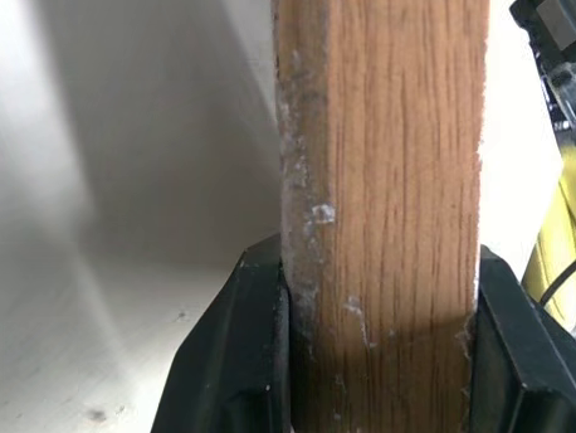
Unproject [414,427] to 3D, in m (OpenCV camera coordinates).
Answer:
(0.018, 0.030, 0.068)

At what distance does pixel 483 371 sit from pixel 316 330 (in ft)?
0.074

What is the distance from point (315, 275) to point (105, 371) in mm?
69

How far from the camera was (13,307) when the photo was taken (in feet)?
0.327

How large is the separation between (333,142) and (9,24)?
3.49 inches

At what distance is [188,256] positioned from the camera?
13.2cm

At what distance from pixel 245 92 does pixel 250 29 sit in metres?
0.026

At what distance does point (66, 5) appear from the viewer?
122mm

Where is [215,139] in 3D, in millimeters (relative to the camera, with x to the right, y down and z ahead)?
(-21, -23, 149)

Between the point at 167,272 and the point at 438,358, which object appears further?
the point at 167,272

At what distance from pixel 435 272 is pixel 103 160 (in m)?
0.087

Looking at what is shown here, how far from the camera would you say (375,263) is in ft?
0.206

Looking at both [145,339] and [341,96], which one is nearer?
[341,96]

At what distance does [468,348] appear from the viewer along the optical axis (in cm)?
6.5

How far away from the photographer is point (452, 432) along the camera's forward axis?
6.8 centimetres

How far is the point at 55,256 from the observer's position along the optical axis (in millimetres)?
108

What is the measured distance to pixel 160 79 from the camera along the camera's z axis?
0.454ft

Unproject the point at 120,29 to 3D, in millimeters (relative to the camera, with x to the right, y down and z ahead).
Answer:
(-44, -49, 132)

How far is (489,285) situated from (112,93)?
101 millimetres

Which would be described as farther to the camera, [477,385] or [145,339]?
[145,339]

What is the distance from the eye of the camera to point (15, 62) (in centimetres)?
11.0
